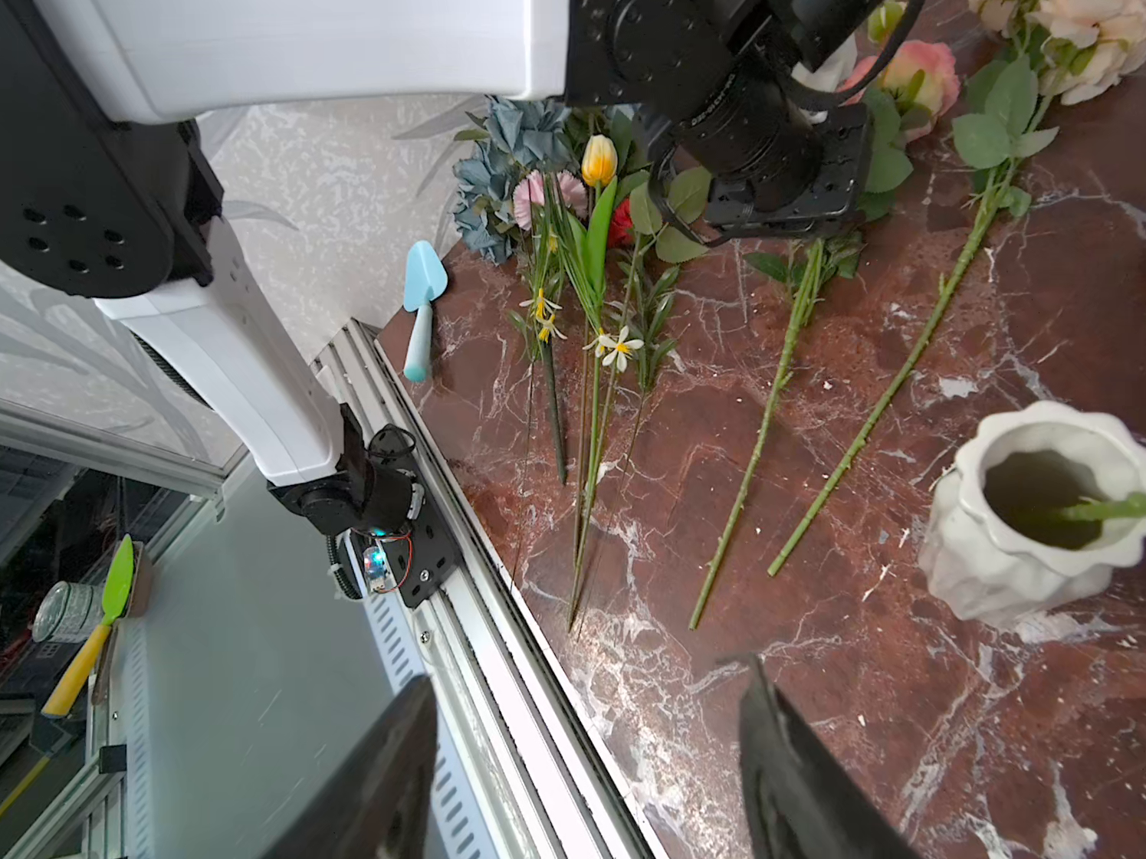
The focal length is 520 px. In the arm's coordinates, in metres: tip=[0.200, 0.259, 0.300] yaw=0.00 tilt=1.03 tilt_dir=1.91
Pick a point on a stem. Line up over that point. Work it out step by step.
Stem: at (808, 290)
Where the gripper would land: (808, 694)
Gap right in the image ≈ 0.048 m
Gap up in the image ≈ 0.266 m
Image right, in the arm's axes = (cos(yaw), sin(yaw)) = (cos(0.00), sin(0.00)) = (1.000, 0.000)
Image up, in the arm's axes = (-sin(yaw), cos(yaw)) = (0.000, 1.000)
Move = gap right * image right + gap up * image up = 0.048 * (1.000, 0.000) + 0.266 * (0.000, 1.000) = (0.048, 0.266) m
Goal = tip + move = (0.200, 0.259) + (0.048, 0.266) = (0.248, 0.525) m
Length of the move = sqrt(0.048^2 + 0.266^2) = 0.270 m
Lined up before moving (within 0.02 m)? 0.270 >= 0.02, so no
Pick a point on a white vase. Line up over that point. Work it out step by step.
White vase: at (1002, 577)
Where the gripper would land: (808, 694)
Gap right in the image ≈ 0.090 m
Gap up in the image ≈ 0.036 m
Image right, in the arm's axes = (cos(yaw), sin(yaw)) = (cos(0.00), sin(0.00)) = (1.000, 0.000)
Image up, in the arm's axes = (-sin(yaw), cos(yaw)) = (0.000, 1.000)
Move = gap right * image right + gap up * image up = 0.090 * (1.000, 0.000) + 0.036 * (0.000, 1.000) = (0.090, 0.036) m
Goal = tip + move = (0.200, 0.259) + (0.090, 0.036) = (0.290, 0.295) m
Length of the move = sqrt(0.090^2 + 0.036^2) = 0.097 m
Lined up before moving (within 0.02 m)? 0.097 >= 0.02, so no
